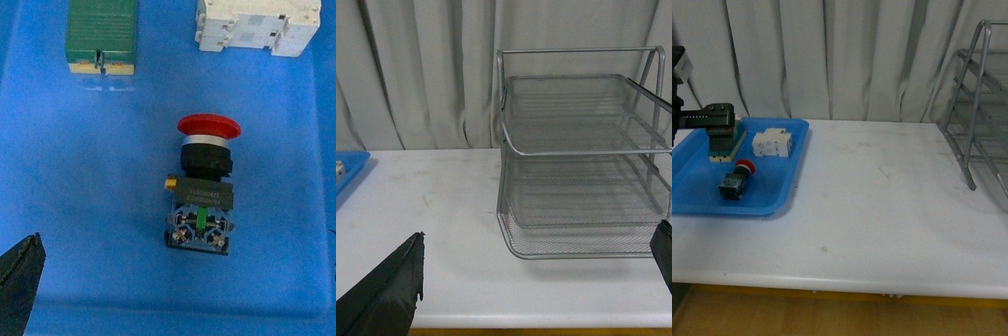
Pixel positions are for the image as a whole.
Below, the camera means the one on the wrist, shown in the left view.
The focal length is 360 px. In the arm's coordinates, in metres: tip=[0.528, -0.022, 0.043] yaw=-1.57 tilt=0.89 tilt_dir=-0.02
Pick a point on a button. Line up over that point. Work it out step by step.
Button: at (203, 192)
Going straight down, the gripper lands at: (157, 271)
Error right in the image ~ 0.021 m
Error up in the image ~ 0.039 m
Image right, in the arm's axes = (cos(yaw), sin(yaw)) = (cos(-1.57), sin(-1.57)) = (0.001, -1.000)
Image up, in the arm's axes = (-sin(yaw), cos(yaw)) = (1.000, 0.001)
Move = error right * image right + error up * image up = 0.021 * (0.001, -1.000) + 0.039 * (1.000, 0.001) = (0.039, -0.021) m
New position = tip + move = (0.528, -0.022) + (0.039, -0.021) = (0.567, -0.043) m
Length of the move = sqrt(0.039**2 + (-0.021)**2) = 0.044 m
Lined up before moving (within 0.02 m)? 0.044 >= 0.02, so no
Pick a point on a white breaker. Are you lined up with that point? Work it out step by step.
White breaker: at (258, 10)
Going straight down, the gripper lands at: (157, 271)
Error right in the image ~ 0.057 m
Error up in the image ~ 0.155 m
Image right, in the arm's axes = (cos(yaw), sin(yaw)) = (cos(-1.57), sin(-1.57)) = (0.001, -1.000)
Image up, in the arm's axes = (-sin(yaw), cos(yaw)) = (1.000, 0.001)
Move = error right * image right + error up * image up = 0.057 * (0.001, -1.000) + 0.155 * (1.000, 0.001) = (0.155, -0.057) m
New position = tip + move = (0.528, -0.022) + (0.155, -0.057) = (0.683, -0.079) m
Length of the move = sqrt(0.155**2 + (-0.057)**2) = 0.165 m
Lined up (within 0.02 m)? 0.165 >= 0.02, so no
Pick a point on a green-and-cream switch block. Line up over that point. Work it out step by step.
Green-and-cream switch block: at (101, 16)
Going straight down, the gripper lands at: (157, 271)
Error right in the image ~ -0.041 m
Error up in the image ~ 0.152 m
Image right, in the arm's axes = (cos(yaw), sin(yaw)) = (cos(-1.57), sin(-1.57)) = (0.001, -1.000)
Image up, in the arm's axes = (-sin(yaw), cos(yaw)) = (1.000, 0.001)
Move = error right * image right + error up * image up = -0.041 * (0.001, -1.000) + 0.152 * (1.000, 0.001) = (0.152, 0.041) m
New position = tip + move = (0.528, -0.022) + (0.152, 0.041) = (0.680, 0.019) m
Length of the move = sqrt(0.152**2 + 0.041**2) = 0.157 m
Lined up before moving (within 0.02 m)? 0.157 >= 0.02, so no
